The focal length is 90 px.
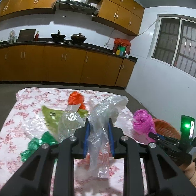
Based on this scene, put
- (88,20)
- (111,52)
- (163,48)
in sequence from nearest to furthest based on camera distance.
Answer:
(163,48) → (88,20) → (111,52)

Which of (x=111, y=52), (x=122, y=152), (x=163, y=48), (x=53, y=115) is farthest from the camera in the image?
(x=111, y=52)

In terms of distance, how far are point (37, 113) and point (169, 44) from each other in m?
2.33

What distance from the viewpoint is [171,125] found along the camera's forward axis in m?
0.43

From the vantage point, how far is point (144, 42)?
1660 mm

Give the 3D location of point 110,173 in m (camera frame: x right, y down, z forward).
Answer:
(0.030, 0.190, 0.173)

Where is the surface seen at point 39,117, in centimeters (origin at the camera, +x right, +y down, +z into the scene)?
(-20.5, 6.8, 27.4)

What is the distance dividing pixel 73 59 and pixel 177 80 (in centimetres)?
181.6

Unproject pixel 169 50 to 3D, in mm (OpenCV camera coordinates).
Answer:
(1481, -996, 1307)

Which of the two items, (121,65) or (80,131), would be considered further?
(121,65)

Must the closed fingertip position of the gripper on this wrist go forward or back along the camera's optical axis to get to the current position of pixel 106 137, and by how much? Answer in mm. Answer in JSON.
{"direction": "back", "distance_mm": 31}

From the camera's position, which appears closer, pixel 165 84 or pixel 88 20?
pixel 165 84

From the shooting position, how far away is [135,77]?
199.9 cm

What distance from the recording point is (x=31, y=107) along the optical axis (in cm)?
29.7

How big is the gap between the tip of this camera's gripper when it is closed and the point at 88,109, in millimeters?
267

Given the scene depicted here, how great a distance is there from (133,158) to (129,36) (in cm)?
278.6

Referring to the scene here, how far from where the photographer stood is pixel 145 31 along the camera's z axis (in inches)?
60.96

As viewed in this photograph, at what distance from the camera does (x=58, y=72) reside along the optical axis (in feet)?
4.91

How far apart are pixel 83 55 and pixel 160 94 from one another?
1556 millimetres

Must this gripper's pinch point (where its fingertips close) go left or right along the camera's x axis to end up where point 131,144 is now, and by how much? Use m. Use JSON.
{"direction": "right", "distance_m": 0.027}

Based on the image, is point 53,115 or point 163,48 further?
point 163,48

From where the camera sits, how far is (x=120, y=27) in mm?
1620

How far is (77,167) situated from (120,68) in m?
1.98

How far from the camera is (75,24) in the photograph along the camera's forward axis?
152.8 cm

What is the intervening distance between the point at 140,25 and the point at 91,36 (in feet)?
4.33

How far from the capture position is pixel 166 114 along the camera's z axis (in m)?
1.27

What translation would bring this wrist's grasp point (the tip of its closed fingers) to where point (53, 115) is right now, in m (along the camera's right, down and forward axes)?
(-0.100, 0.004, 0.060)
